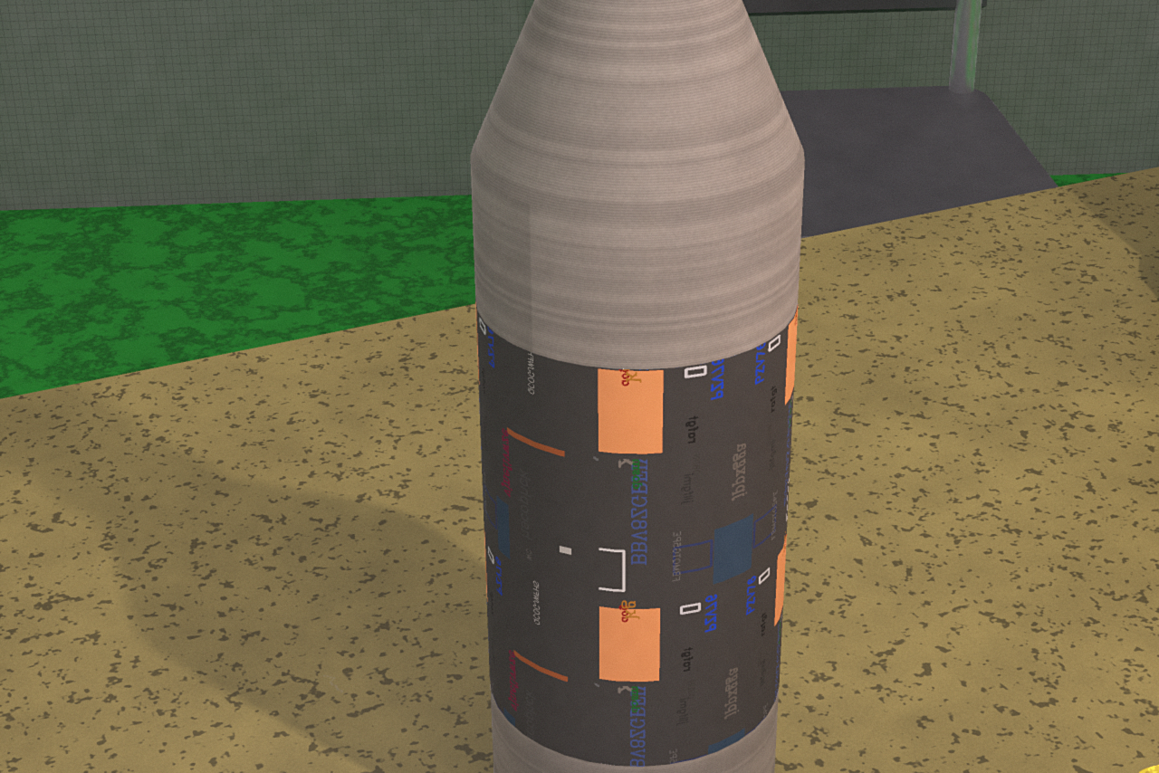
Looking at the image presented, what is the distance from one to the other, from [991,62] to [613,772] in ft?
8.963

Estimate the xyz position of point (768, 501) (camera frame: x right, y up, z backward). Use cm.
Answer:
(4.5, -2.7, -45.4)

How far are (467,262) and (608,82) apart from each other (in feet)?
8.116

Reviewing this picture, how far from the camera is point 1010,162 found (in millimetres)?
1951

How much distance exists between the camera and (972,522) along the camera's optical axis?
2.113 feet

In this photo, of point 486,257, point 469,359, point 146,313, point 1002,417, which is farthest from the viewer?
point 146,313

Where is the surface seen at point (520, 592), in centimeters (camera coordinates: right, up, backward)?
(-1.4, -5.0, -46.2)

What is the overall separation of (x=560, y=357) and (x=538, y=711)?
0.333ft

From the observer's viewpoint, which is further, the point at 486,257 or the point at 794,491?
the point at 794,491

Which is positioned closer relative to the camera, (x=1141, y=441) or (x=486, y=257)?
(x=486, y=257)

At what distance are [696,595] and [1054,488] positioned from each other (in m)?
0.254

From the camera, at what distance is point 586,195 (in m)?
0.404

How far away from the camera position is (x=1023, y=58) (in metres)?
3.055

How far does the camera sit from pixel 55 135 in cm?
300.7

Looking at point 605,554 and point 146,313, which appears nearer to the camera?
point 605,554

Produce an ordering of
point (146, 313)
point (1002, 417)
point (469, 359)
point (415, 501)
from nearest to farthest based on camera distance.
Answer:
point (415, 501)
point (1002, 417)
point (469, 359)
point (146, 313)

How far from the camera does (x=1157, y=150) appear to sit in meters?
3.145

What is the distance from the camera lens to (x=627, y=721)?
0.464 meters

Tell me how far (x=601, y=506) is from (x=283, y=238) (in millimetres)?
2568

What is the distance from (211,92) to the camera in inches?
117.78

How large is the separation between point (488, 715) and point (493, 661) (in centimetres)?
6.9

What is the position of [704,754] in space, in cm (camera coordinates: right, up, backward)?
(3.1, -9.1, -47.4)

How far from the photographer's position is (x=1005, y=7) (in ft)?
9.886
